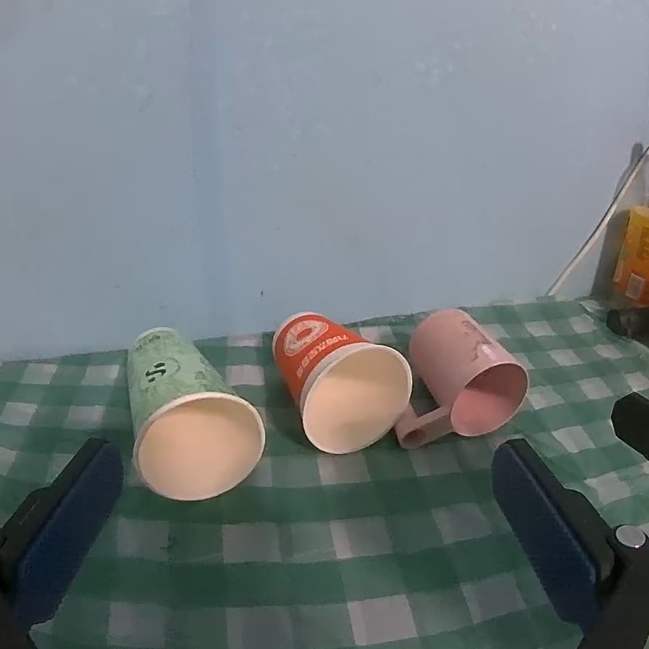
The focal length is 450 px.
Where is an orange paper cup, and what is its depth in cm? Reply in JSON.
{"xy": [350, 386], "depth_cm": 36.0}
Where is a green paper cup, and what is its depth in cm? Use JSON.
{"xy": [197, 435], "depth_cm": 31.6}
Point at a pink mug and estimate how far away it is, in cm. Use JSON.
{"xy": [459, 373], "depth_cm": 32.3}
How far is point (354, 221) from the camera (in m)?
0.435
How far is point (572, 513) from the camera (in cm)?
7.2
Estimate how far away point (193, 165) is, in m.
0.373
